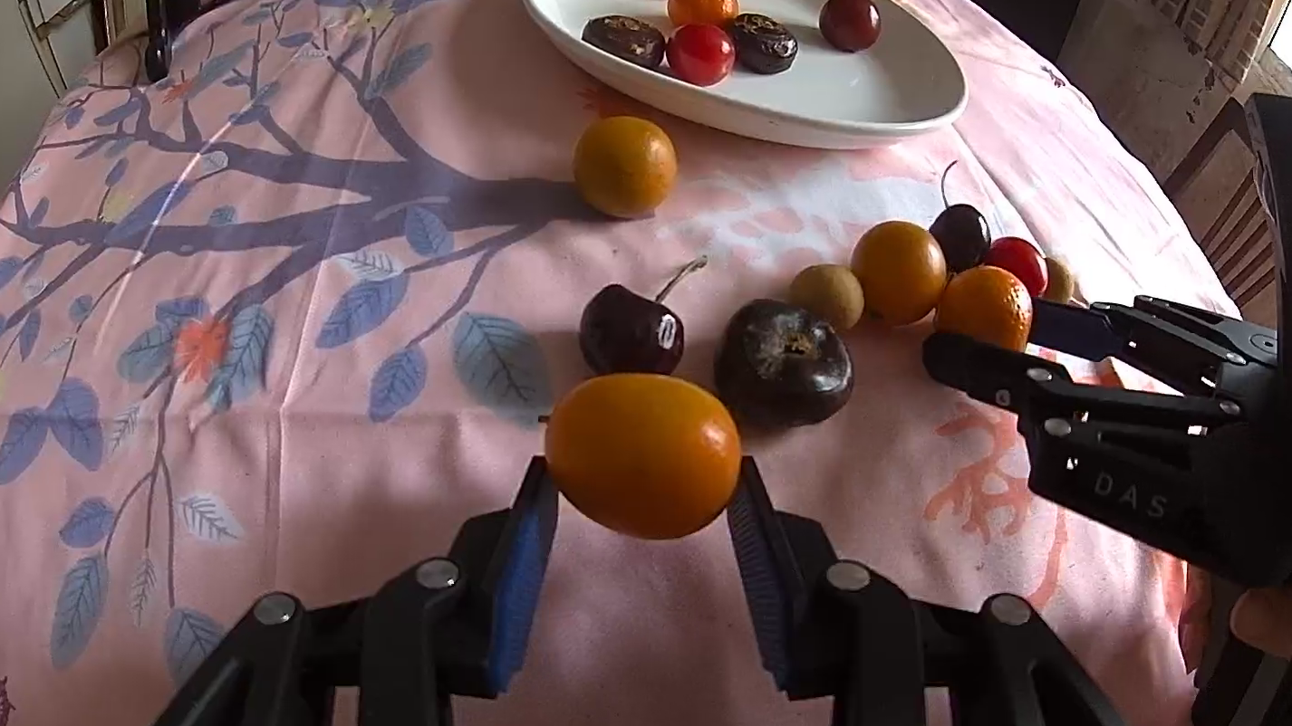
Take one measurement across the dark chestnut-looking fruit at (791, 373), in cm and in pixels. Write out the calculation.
Real span ≈ 4.0 cm
Edge pixels: (720, 344), (849, 398)
Span in pixels = sqrt((849 - 720)^2 + (398 - 344)^2) = 140 px
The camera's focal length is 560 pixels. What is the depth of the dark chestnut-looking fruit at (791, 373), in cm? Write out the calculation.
Distance from the camera = focal length * real span / span in pixels = 560 * 4.0 / 140 = 16.0 cm
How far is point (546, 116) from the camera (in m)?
0.226
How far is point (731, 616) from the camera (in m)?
0.128
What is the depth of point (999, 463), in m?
0.162
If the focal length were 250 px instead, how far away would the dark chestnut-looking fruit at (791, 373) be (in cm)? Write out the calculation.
Distance from the camera = focal length * real span / span in pixels = 250 * 4.0 / 140 = 7.1 cm
